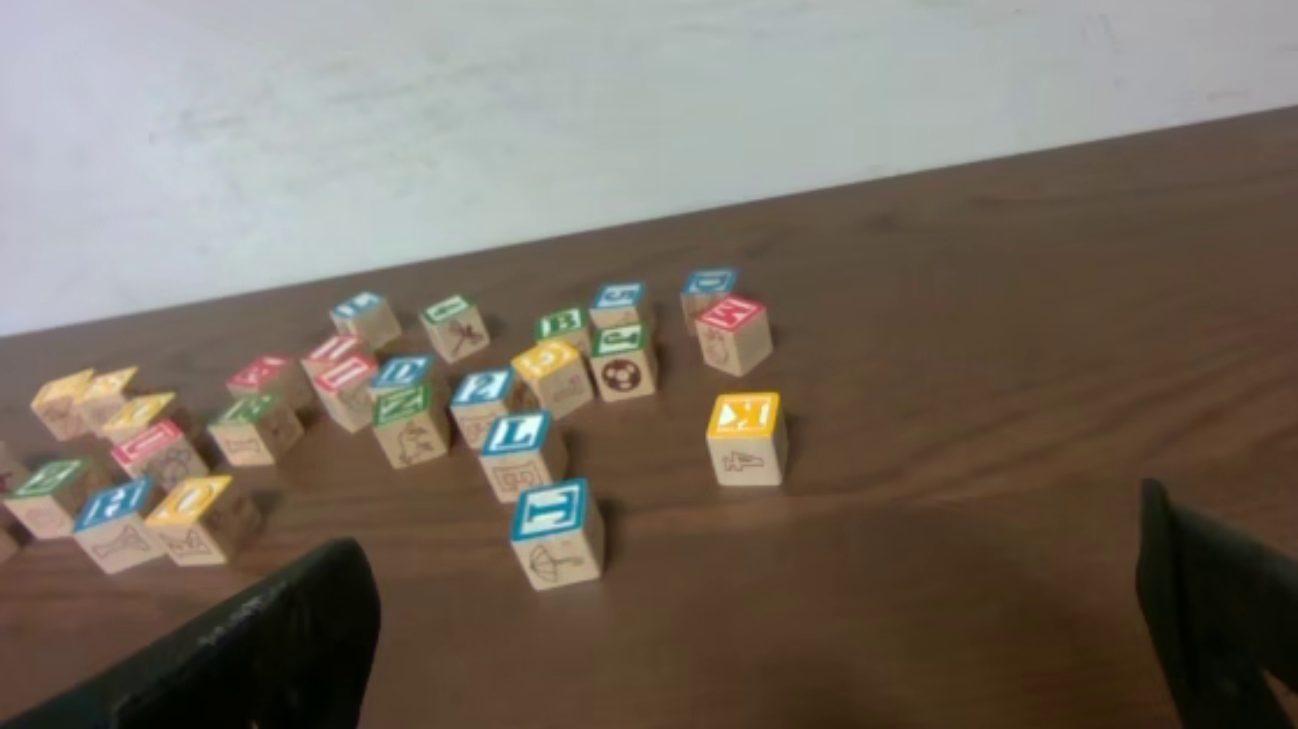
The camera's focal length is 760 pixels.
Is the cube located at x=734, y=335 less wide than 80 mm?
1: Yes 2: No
1
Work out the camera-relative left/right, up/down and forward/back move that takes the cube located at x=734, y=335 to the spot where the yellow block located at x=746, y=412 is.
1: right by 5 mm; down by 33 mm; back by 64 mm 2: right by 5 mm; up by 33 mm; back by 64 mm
1
